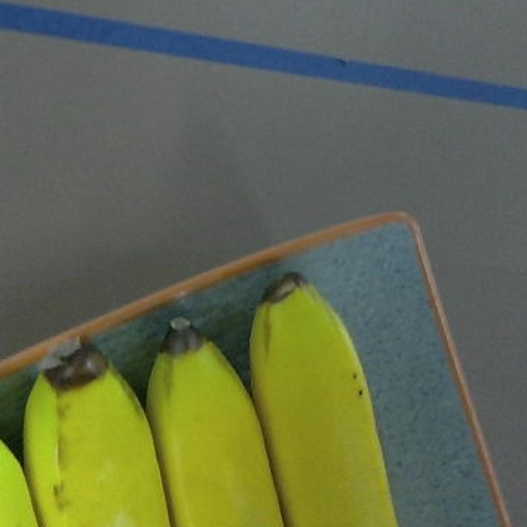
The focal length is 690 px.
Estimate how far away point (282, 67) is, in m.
0.294
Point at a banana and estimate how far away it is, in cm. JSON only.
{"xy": [309, 385], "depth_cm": 20.3}
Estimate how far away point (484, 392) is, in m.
0.324
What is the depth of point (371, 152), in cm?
30.8
